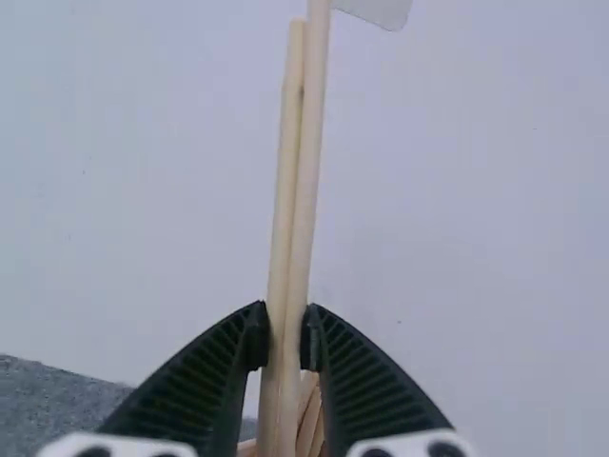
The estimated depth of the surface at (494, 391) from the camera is 36.1 centimetres.
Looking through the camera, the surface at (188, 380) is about 9.2 centimetres away.
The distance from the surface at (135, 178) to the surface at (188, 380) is 25.2 centimetres.
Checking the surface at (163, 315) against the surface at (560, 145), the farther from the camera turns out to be the surface at (163, 315).
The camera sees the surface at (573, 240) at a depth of 31.4 centimetres.
